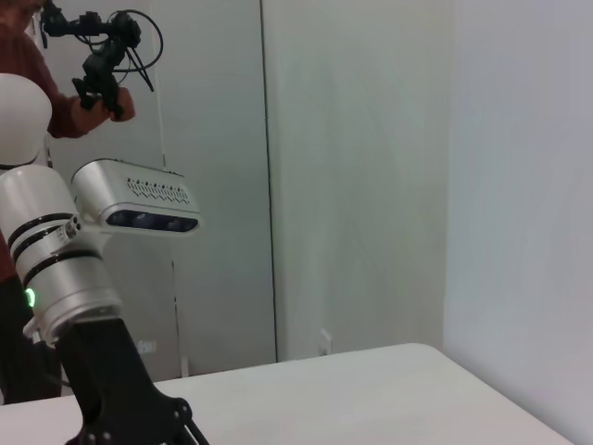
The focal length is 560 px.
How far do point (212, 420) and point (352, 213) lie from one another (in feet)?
2.475

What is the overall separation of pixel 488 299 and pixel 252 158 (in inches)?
43.28

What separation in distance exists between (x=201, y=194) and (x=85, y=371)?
50.34 inches

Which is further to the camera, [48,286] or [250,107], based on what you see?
[250,107]

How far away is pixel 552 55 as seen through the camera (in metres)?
0.554

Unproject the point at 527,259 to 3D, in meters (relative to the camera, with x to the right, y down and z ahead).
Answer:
(0.242, 0.038, 0.609)

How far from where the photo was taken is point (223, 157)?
1.650m

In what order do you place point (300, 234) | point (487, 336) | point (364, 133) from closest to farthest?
1. point (487, 336)
2. point (364, 133)
3. point (300, 234)

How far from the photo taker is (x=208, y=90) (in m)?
1.618

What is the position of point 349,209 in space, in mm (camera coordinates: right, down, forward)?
(109, -35, 1297)

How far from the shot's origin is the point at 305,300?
1590mm

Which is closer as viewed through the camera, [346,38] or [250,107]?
[346,38]

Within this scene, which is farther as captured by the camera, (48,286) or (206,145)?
(206,145)

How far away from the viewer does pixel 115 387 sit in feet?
1.309

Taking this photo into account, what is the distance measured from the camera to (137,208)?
393mm

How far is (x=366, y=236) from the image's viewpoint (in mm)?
1244

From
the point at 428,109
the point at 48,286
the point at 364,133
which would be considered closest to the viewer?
the point at 48,286

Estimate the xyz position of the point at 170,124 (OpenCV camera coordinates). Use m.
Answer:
(-0.380, -0.285, 1.611)

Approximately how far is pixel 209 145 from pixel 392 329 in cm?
78.8

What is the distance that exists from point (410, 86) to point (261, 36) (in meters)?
0.715

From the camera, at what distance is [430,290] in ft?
3.423

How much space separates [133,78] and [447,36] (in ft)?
3.138

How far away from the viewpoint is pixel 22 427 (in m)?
0.589
